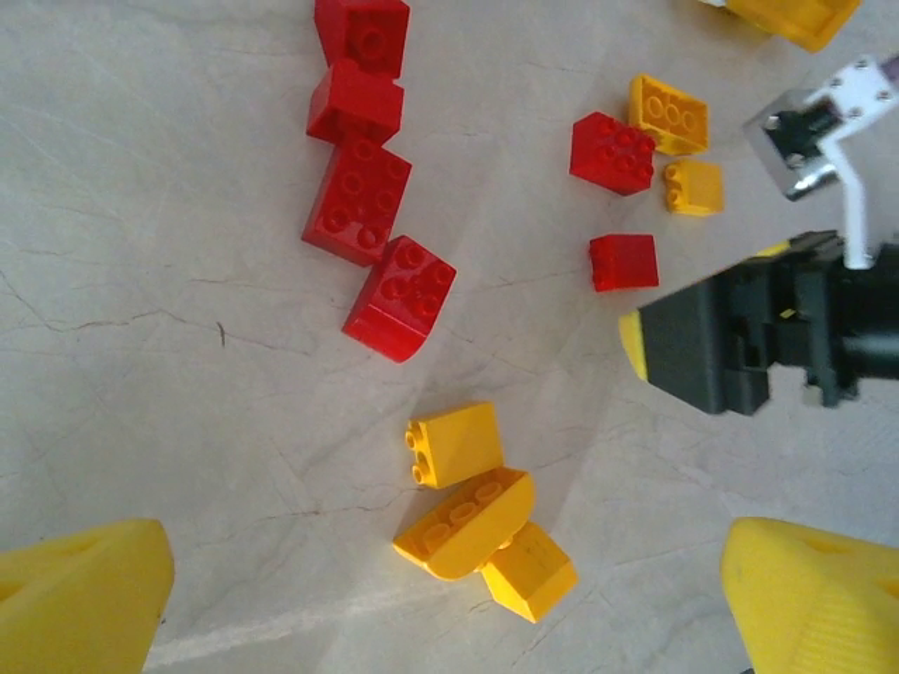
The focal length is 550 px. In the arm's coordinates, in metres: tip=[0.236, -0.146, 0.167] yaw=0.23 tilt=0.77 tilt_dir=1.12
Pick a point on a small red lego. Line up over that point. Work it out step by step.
Small red lego: pixel (622, 259)
Spot straight below the gripper: (246, 466)
Error right in the image ≈ 0.197 m
Error up in the image ≈ 0.106 m
Image right, in the arm's axes = (cos(yaw), sin(yaw)) = (cos(0.23), sin(0.23)) = (0.974, 0.228)
Image up, in the arm's axes = (-sin(yaw), cos(yaw)) = (-0.228, 0.974)
Move = error right × image right + error up × image up = 0.197 × (0.974, 0.228) + 0.106 × (-0.228, 0.974) = (0.168, 0.148) m
Target = tip + move = (0.236, -0.146) + (0.168, 0.148) = (0.404, 0.002) m
Distance to move = √(0.168² + 0.148²) = 0.224 m
Lined up before the move (within 0.02 m)? 0.224 ≥ 0.02, so no
